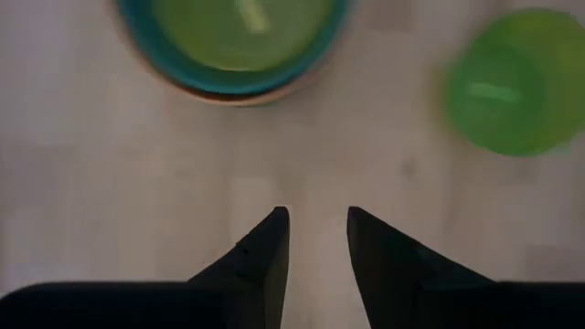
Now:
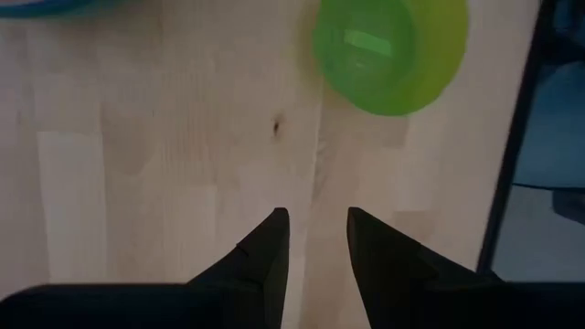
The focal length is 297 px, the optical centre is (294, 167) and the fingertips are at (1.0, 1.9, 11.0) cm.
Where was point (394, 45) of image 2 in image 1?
[518, 92]
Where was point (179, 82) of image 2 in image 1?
[330, 140]
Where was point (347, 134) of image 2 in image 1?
[475, 175]
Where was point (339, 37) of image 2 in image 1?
[465, 91]
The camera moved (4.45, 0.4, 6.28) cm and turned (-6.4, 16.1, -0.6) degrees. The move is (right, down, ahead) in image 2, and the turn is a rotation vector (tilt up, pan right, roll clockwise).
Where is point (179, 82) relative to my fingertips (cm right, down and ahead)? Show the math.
Same point in image 1: (330, 140)
Lens distortion: small
Corrected for the turn = (330, 140) rotated by (6.4, -16.1, 0.6) degrees = (246, 106)
Parallax in x = 246 - 179 = 67 px
Pixels from centre = 246 - 294 = -48 px
Depth = (focal length * move right - pixels from centre * move ahead) / parallax = (297 * 4.45 - (-48) * 6.28) / 67 = (1321.65 - (-301.44)) / 67 = 1623.09 / 67 = 24.2 cm
Right of the camera = (x - centre x) * depth / focal length = (179 - 294) * 24.2 / 297 = -9.4 cm
Down from the camera = (y - centre y) * depth / focal length = (82 - 167) * 24.2 / 297 = -6.9 cm
Offset = (right, down, depth) - fingertips = (-9.4, -6.9, 24.2) - (1.0, 1.9, 11.0) = (-10.4, -8.8, 13.2) cm
Would closing now pinch that exact spot? no
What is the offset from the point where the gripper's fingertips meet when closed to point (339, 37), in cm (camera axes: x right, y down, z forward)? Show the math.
Same point in image 1: (465, 91)
Lens distortion: small
Corrected for the turn = (465, 91) rotated by (6.4, -16.1, 0.6) degrees = (372, 66)
Parallax in x = 372 - 339 = 33 px
Pixels from centre = 372 - 294 = 78 px
Depth = (focal length * move right - pixels from centre * move ahead) / parallax = (297 * 4.45 - 78 * 6.28) / 33 = (1321.65 - 489.84) / 33 = 831.81 / 33 = 25.2 cm
Right of the camera = (x - centre x) * depth / focal length = (339 - 294) * 25.2 / 297 = 3.8 cm
Down from the camera = (y - centre y) * depth / focal length = (37 - 167) * 25.2 / 297 = -11.0 cm
Offset = (right, down, depth) - fingertips = (3.8, -11.0, 25.2) - (1.0, 1.9, 11.0) = (2.8, -12.9, 14.2) cm
Would closing now pinch that exact spot? no
